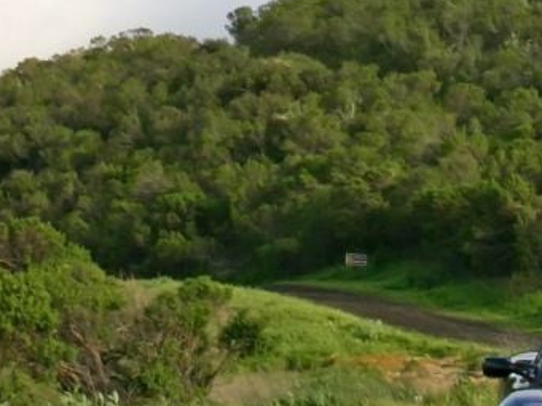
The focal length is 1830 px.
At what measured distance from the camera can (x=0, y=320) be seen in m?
21.8

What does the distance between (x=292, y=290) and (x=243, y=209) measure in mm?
16578

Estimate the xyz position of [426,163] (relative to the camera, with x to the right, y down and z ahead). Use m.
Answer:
(5.79, -1.49, 67.97)

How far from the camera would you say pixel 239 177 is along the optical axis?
75.0 meters

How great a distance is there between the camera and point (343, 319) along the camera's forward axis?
39789 millimetres

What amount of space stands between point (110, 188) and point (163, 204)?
4636 mm

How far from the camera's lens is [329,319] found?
39426 mm

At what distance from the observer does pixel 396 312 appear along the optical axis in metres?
45.4

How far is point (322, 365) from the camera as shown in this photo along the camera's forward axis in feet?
106

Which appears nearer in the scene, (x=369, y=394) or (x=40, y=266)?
(x=369, y=394)

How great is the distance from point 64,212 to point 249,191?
8.24m

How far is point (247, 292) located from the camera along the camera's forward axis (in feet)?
141

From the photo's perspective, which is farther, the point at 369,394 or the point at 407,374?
the point at 407,374

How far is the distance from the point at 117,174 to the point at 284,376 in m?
54.6

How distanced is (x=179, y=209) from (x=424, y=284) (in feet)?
64.2

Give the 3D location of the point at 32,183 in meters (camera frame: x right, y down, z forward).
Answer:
(-10.18, -0.81, 78.52)

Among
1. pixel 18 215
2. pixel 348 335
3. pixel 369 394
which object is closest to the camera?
pixel 369 394

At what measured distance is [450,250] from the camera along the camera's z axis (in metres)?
54.5

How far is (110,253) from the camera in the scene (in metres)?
69.5

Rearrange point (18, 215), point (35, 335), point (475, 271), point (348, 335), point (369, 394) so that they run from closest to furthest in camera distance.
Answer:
point (369, 394) < point (35, 335) < point (348, 335) < point (475, 271) < point (18, 215)

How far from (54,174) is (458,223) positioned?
99.2 feet

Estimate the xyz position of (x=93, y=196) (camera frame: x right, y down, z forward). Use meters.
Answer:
(-7.28, -0.26, 75.15)

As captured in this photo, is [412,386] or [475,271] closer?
[412,386]
